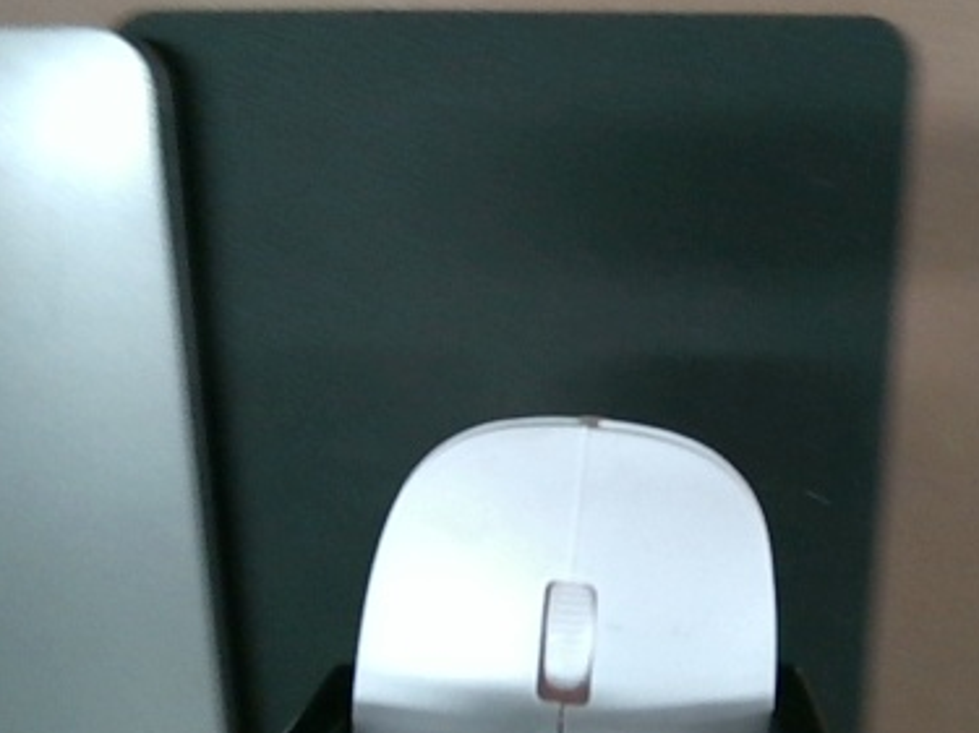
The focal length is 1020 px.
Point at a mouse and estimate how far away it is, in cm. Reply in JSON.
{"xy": [562, 687], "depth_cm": 13.0}
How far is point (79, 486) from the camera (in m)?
0.21
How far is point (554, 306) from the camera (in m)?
0.21
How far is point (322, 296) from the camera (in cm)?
21.2
